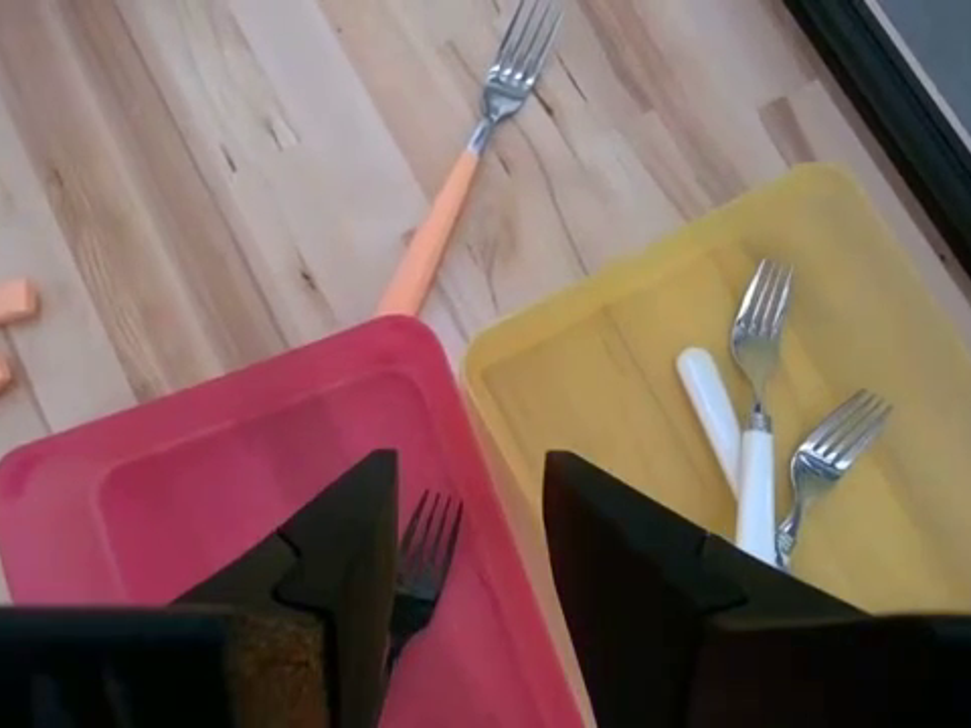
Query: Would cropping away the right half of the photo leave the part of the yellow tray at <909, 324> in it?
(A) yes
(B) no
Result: (B)
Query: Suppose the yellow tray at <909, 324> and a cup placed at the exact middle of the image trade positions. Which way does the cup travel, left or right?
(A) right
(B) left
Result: (A)
